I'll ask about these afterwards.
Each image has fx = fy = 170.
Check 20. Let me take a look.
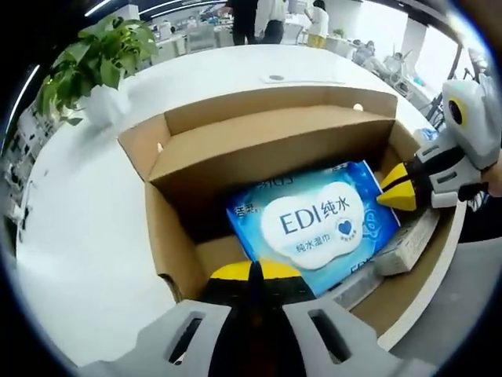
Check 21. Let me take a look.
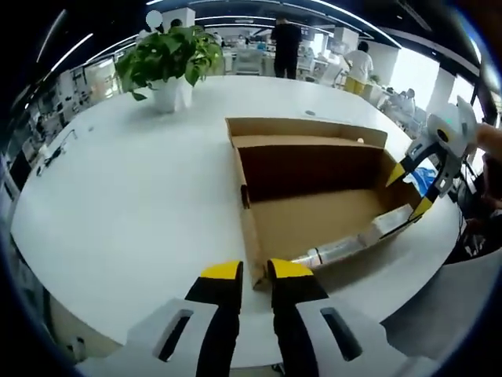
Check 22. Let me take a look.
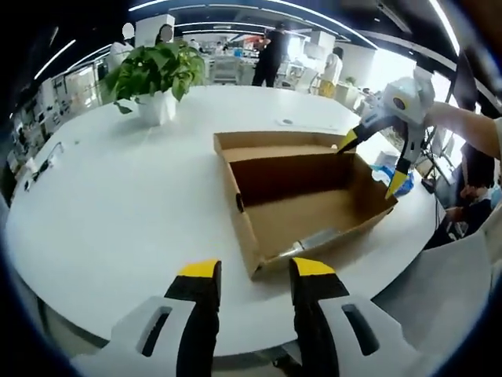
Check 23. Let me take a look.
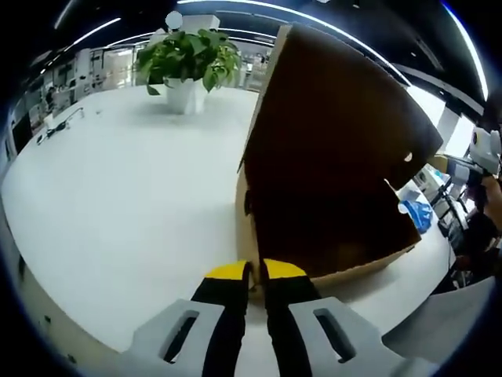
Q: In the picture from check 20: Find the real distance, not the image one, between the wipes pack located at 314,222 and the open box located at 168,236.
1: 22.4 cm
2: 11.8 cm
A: 2
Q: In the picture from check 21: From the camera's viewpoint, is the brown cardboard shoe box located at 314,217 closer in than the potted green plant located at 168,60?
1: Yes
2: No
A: 1
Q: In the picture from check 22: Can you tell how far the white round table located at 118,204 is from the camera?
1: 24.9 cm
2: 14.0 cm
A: 1
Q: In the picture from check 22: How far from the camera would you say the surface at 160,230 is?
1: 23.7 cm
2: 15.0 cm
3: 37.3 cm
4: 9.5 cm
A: 1
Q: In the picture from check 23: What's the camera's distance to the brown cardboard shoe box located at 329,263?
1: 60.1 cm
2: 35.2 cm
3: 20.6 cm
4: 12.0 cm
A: 3
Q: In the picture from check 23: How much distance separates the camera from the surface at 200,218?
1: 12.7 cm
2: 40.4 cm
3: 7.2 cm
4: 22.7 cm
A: 4
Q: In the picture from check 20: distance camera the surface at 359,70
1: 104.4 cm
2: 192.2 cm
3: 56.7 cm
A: 3
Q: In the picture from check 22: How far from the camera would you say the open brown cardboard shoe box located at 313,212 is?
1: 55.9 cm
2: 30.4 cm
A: 2
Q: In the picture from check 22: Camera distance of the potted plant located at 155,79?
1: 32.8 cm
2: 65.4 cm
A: 1
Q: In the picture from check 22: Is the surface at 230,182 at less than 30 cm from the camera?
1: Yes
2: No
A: 1
